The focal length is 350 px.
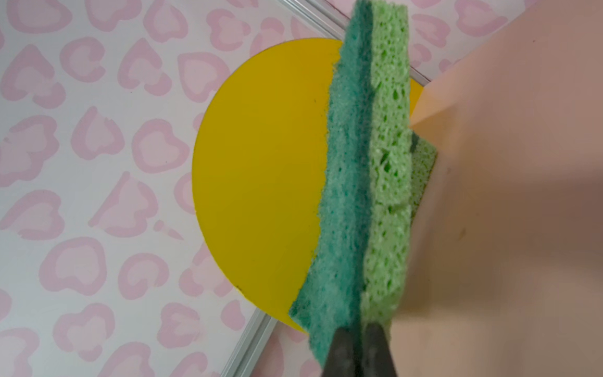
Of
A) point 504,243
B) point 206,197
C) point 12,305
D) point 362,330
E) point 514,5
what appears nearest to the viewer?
point 362,330

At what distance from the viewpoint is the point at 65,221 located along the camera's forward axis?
0.507 metres

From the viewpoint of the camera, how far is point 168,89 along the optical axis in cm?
53.2

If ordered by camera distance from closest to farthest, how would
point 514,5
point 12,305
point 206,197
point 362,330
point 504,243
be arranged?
point 362,330 < point 504,243 < point 206,197 < point 514,5 < point 12,305

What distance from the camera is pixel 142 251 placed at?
0.520 metres

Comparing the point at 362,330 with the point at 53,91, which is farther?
the point at 53,91

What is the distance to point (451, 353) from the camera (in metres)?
0.117

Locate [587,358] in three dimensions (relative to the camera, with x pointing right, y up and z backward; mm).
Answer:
(66, -36, -75)

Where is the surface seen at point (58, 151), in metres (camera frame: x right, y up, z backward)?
(-0.309, 0.049, -0.510)

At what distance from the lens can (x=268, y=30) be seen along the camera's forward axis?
0.556 meters

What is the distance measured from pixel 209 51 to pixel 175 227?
0.246 m

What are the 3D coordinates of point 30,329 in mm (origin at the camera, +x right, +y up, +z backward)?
(-317, -153, -498)

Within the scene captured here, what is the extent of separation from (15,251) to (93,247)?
0.266ft

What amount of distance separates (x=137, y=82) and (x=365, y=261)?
1.706 feet

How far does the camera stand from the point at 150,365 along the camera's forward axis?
0.515 meters

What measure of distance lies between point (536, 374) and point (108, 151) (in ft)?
1.782

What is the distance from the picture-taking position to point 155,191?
52.5 centimetres

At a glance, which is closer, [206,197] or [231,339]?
[206,197]

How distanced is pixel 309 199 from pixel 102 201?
377 mm

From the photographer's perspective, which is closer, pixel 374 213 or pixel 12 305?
pixel 374 213

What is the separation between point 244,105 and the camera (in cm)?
24.5

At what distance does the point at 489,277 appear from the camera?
4.54 inches

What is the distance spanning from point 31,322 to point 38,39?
336 millimetres
